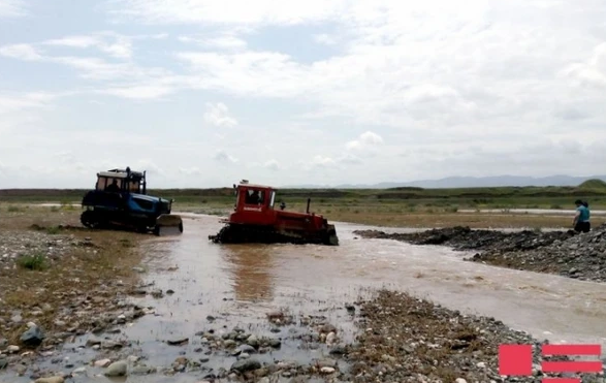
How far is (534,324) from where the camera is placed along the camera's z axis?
1127 centimetres

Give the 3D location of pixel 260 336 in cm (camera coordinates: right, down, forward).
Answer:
(-74, 252, 943)

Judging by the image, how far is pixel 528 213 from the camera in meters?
56.5

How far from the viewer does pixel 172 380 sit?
7303 mm

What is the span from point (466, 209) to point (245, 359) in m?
66.8

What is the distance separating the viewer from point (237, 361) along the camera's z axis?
7855 mm

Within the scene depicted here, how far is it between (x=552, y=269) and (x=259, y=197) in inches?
517

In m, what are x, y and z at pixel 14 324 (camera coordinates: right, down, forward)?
(-4.86, 2.25, 9.13)

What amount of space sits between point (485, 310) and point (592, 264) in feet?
26.1

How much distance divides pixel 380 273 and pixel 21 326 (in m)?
12.2

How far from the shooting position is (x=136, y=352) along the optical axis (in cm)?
836

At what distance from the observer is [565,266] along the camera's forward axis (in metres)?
18.8

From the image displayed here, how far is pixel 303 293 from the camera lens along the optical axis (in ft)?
45.9

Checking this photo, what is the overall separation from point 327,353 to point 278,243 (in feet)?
57.9

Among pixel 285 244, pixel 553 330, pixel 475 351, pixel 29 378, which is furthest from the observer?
pixel 285 244

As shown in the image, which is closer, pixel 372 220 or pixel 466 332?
pixel 466 332

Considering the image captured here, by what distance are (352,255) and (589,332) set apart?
13326 millimetres

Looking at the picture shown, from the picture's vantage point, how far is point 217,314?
11.1 metres

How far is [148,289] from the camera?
13458 mm

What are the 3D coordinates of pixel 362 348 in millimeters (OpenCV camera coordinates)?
(951, 2493, 8595)

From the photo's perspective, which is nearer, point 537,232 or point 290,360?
point 290,360

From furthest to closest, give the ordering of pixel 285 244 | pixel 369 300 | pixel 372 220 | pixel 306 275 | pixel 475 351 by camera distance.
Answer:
pixel 372 220
pixel 285 244
pixel 306 275
pixel 369 300
pixel 475 351
